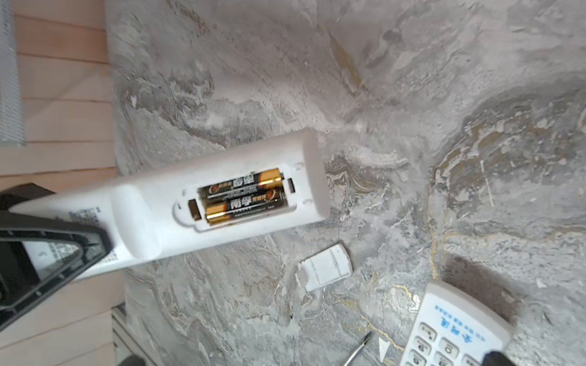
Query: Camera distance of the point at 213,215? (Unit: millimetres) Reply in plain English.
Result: The estimated depth of the point at 213,215 from the camera is 193 mm.
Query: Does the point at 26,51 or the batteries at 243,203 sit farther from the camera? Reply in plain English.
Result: Of the point at 26,51 and the batteries at 243,203, the one farther from the camera is the point at 26,51.
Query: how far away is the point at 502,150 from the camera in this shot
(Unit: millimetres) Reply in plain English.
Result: Relative to the camera, the point at 502,150 sits at a depth of 190 mm.
